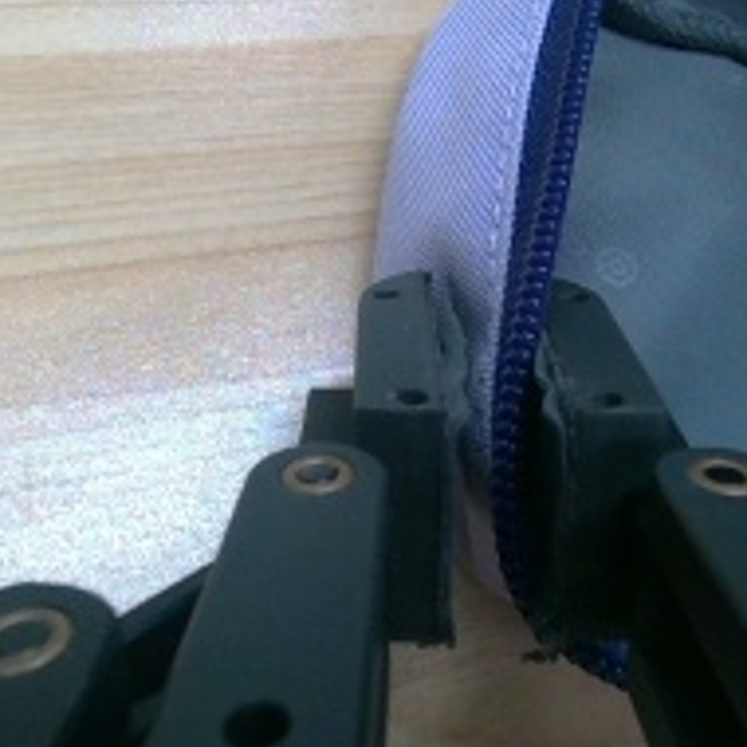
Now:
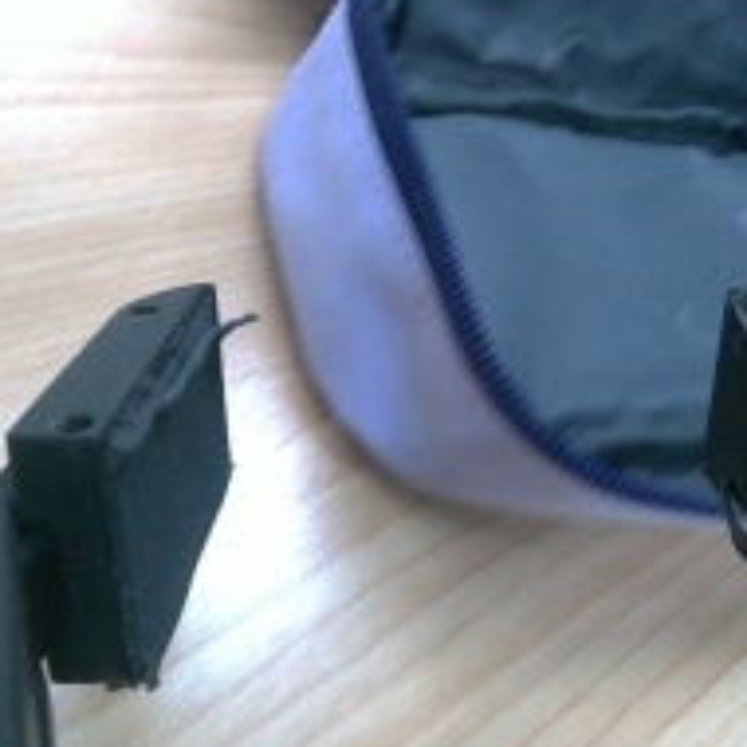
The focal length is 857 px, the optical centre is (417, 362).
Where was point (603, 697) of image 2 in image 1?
out of view
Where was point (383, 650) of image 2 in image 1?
out of view
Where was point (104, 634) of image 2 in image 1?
on the gripper
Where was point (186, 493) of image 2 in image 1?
on the gripper
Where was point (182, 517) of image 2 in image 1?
on the gripper
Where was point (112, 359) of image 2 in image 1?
on the gripper
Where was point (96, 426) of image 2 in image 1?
on the gripper
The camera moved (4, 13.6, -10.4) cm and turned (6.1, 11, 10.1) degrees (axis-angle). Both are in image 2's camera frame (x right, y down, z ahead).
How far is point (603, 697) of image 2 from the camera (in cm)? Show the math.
Match in image 1: out of view, so can't triangulate
Estimated depth ≈ 14.4 cm
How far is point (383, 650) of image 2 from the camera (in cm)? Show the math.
Match in image 1: out of view, so can't triangulate
Estimated depth ≈ 13.6 cm
